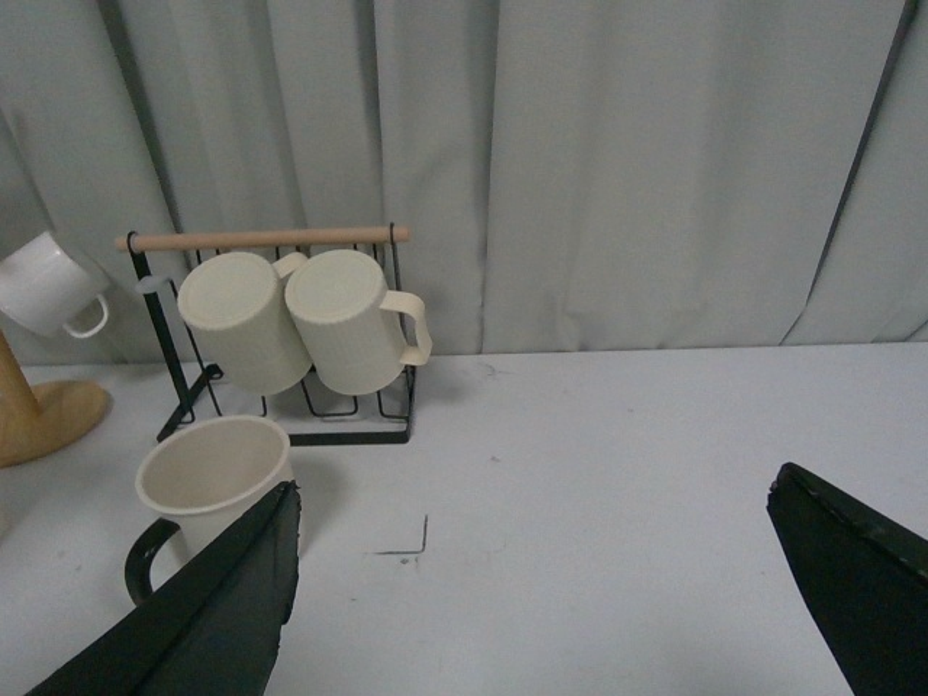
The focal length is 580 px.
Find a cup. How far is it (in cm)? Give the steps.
Position in the image: (47, 286)
Edge pixels: (25, 326), (77, 264)
Span in the image = sqrt((77 - 25)^2 + (326 - 264)^2) = 81 px
Physical span: about 6.7 cm
Distance from the camera = focal length * physical span / span in the image = 580 * 6.7 / 81 = 48.0 cm
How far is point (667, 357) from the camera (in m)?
0.631
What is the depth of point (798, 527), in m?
0.092
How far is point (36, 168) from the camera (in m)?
0.498
